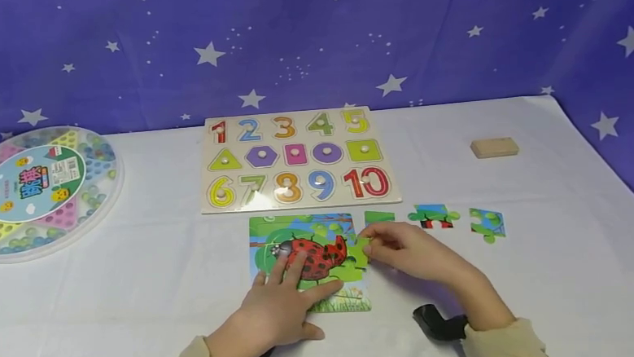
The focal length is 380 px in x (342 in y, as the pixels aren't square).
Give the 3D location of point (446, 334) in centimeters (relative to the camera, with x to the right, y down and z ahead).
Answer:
(13.5, 18.5, 45.8)

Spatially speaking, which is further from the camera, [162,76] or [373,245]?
[162,76]

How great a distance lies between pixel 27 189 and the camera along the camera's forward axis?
52.9 centimetres

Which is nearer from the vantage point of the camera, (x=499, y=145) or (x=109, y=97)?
(x=109, y=97)

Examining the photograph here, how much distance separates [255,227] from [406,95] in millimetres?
384

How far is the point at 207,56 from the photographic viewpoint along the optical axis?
0.548 m

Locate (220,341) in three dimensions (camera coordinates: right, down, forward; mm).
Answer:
(-91, 172, 359)

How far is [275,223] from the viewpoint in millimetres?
554

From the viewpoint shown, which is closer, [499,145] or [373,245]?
[373,245]

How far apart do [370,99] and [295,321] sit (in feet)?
1.491

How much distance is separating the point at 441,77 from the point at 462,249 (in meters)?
0.325

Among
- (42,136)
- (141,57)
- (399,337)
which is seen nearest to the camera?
(399,337)

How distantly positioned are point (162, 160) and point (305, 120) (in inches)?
10.31

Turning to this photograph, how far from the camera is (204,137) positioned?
64.0cm

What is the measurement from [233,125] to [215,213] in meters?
0.197

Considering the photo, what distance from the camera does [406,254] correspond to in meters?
0.463

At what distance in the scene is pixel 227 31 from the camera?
0.520m

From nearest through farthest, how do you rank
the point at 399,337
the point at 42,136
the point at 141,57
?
the point at 399,337
the point at 141,57
the point at 42,136

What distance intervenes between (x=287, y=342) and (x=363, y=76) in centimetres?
47.2

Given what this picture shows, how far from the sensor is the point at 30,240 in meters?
0.488

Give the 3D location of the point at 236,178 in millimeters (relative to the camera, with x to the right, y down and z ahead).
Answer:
(-126, 0, 591)

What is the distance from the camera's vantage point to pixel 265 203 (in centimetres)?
57.1

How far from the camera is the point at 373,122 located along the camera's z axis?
0.692 m
